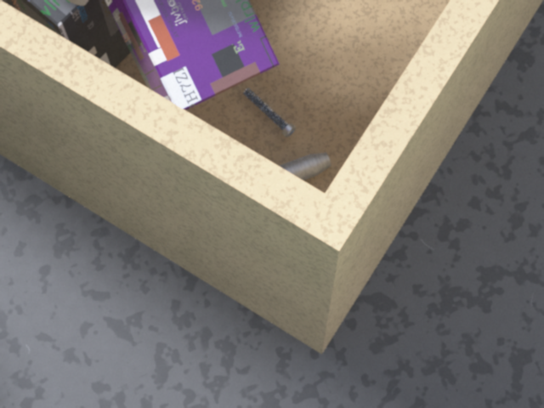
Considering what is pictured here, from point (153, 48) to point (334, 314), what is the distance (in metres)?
0.117

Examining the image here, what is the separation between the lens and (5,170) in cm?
53.0

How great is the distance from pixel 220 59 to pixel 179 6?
0.024 metres

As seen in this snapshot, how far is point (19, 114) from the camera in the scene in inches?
17.06

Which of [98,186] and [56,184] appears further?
[56,184]

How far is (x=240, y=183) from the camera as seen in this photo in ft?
1.144

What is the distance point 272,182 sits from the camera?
34.9 centimetres

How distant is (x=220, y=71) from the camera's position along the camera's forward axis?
43.6 centimetres

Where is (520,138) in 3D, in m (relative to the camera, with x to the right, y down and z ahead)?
(0.109, -0.028, 0.532)

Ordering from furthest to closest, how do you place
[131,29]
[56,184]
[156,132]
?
1. [56,184]
2. [131,29]
3. [156,132]

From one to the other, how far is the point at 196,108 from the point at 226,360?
0.367ft

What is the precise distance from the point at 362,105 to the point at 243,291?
106 millimetres

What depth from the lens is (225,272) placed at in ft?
1.541

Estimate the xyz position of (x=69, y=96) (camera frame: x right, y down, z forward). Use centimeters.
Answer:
(-6.1, -3.2, 36.7)

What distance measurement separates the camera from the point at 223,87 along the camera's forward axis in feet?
1.432

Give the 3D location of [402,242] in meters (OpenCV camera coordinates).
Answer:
(0.056, 0.016, 0.519)

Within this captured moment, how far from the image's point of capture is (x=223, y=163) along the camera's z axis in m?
0.351

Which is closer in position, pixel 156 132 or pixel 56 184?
pixel 156 132

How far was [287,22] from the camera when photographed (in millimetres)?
546

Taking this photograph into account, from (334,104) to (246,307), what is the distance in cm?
9.7

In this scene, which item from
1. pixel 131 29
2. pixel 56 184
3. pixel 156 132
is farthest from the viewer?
pixel 56 184

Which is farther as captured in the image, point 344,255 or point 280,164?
point 280,164

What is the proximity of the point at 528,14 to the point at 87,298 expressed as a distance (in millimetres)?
221
